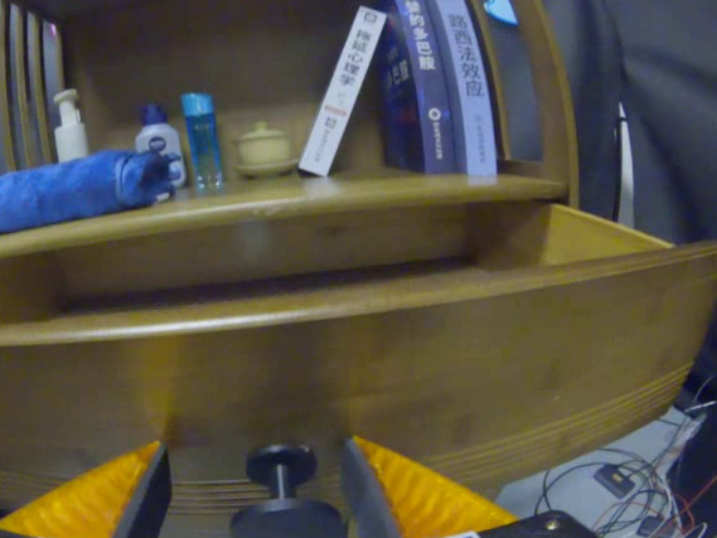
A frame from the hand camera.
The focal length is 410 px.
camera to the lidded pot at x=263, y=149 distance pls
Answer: 486 mm.
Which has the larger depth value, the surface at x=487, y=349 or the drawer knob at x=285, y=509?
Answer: The surface at x=487, y=349.
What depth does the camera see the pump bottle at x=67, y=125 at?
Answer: 407 mm.
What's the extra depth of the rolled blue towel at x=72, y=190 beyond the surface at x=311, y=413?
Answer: 132 mm.
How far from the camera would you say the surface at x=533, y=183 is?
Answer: 327 mm.
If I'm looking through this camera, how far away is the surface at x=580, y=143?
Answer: 826 mm.
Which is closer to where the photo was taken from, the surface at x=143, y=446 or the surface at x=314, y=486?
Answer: The surface at x=143, y=446.
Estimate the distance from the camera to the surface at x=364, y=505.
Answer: 105 mm.
